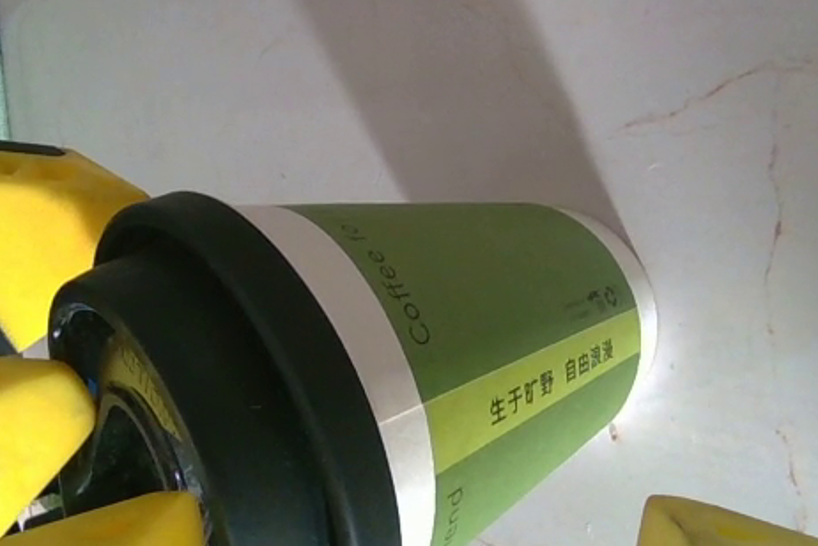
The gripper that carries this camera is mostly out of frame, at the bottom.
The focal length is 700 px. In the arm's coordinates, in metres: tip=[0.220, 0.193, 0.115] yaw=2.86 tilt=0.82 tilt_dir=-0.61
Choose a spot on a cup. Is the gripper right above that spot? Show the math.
Cup: pixel (503, 334)
Going straight down, the gripper lands at: (734, 353)
Gap right in the image ≈ -0.015 m
Gap up in the image ≈ 0.016 m
Image right, in the arm's axes = (cos(yaw), sin(yaw)) = (cos(2.86), sin(2.86)) = (-0.961, 0.278)
Image up, in the arm's axes = (-sin(yaw), cos(yaw)) = (-0.278, -0.961)
Move = gap right · image right + gap up · image up = -0.015 · (-0.961, 0.278) + 0.016 · (-0.278, -0.961) = (0.010, -0.020) m
Goal = tip + move = (0.220, 0.193) + (0.010, -0.020) = (0.230, 0.173) m
Length of the move = √(0.010² + (-0.020)²) = 0.022 m
Lined up (within 0.02 m)? 0.022 ≥ 0.02, so no
